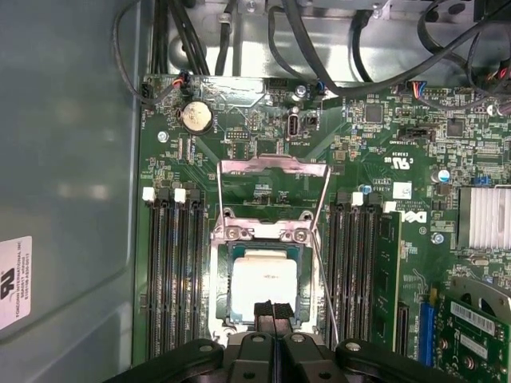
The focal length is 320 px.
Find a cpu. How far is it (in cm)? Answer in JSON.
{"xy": [263, 275], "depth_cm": 21.4}
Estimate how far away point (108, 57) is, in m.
0.175
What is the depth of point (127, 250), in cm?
21.3
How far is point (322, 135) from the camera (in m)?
0.222
